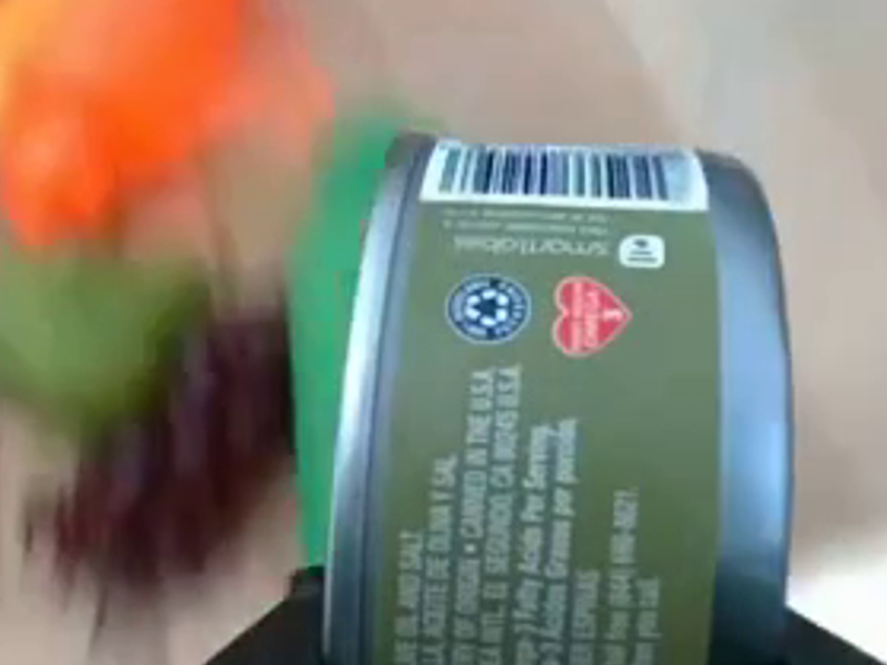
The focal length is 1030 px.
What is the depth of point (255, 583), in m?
0.37
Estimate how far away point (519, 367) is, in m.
0.08
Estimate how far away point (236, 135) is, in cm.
48.5
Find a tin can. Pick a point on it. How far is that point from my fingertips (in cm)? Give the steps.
Where the fingertips would meet: pixel (517, 615), depth ≈ 10.9 cm
Tin can: pixel (554, 513), depth ≈ 8.0 cm
Ahead = object depth - fingertip depth = 8.0 - 10.9 = -2.9 cm
Right of the fingertips ≈ 0.0 cm
Down from the fingertips ≈ -1.3 cm
Total distance = sqrt(ahead^2 + right^2 + down^2) = sqrt((-2.9)^2 + 0.0^2 + (-1.3)^2) = 3.2 cm
